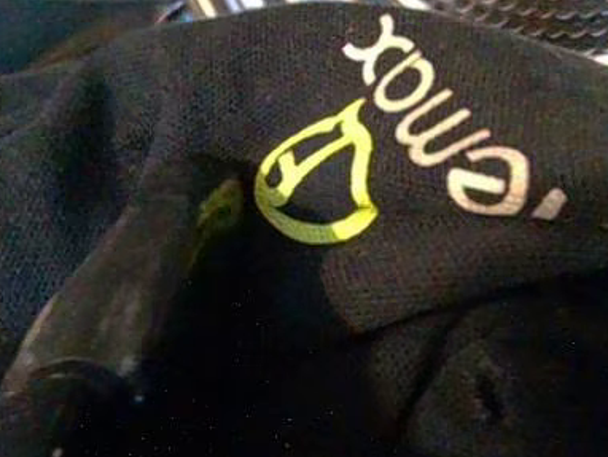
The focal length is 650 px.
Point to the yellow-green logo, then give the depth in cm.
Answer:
column 320, row 177, 9 cm
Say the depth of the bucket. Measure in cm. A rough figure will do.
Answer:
I can't answer that: there isn't a bucket in the photo.
